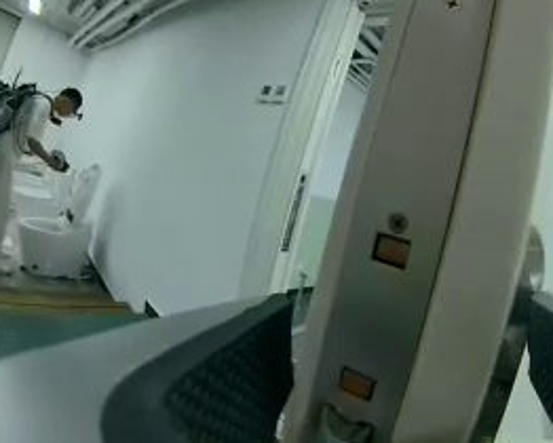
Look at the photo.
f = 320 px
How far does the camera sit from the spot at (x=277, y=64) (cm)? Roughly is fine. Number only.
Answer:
169
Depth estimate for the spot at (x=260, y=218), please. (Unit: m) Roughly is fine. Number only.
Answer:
1.72
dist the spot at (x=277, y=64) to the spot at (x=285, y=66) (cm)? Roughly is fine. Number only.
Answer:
7
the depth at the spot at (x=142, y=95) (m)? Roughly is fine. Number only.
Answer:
2.81
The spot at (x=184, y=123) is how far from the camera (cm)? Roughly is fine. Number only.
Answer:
227
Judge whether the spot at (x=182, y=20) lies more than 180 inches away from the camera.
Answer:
no
